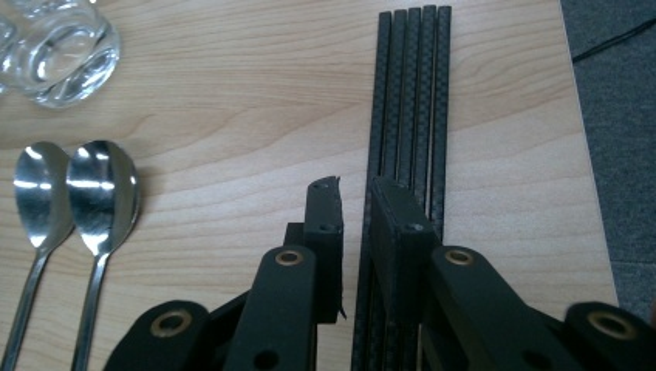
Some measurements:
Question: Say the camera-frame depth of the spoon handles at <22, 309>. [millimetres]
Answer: approx. 151 millimetres

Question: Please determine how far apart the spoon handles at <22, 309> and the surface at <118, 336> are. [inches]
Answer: approx. 2.1 inches

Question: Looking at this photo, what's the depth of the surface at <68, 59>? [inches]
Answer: approx. 7.8 inches

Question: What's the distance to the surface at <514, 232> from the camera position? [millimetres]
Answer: approx. 120 millimetres

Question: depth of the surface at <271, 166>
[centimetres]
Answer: approx. 15.1 centimetres

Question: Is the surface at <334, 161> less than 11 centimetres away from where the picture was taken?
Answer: no

